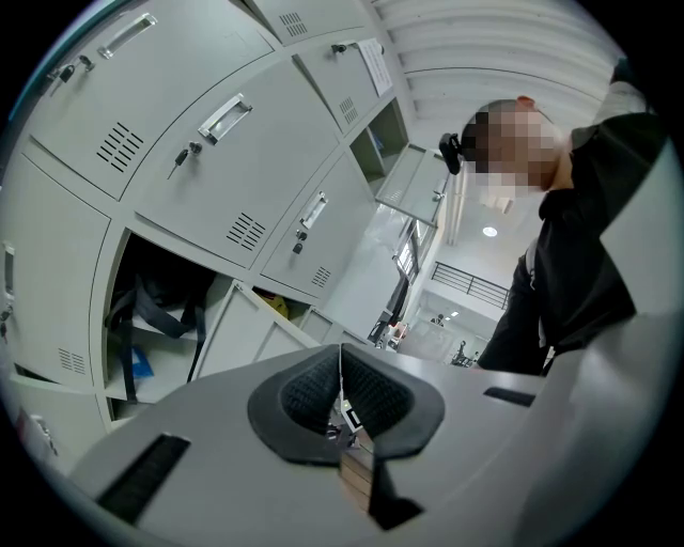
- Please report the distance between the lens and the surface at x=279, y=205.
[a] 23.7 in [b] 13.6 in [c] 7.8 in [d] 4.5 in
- [b] 13.6 in
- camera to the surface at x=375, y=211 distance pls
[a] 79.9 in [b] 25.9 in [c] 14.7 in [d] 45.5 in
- [b] 25.9 in
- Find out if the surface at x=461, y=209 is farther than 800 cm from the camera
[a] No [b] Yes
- [a] No
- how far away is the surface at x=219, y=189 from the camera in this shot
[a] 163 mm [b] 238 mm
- [b] 238 mm
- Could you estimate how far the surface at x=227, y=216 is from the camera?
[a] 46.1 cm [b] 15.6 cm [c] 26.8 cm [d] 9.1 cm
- [c] 26.8 cm
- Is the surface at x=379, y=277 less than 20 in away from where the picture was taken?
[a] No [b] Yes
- [a] No
